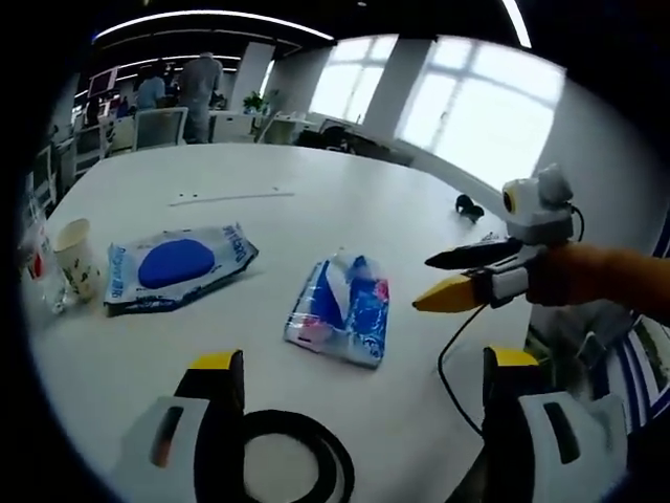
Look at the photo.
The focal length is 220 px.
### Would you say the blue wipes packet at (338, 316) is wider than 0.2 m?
No

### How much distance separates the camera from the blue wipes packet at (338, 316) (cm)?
Looks like 20.6 cm.

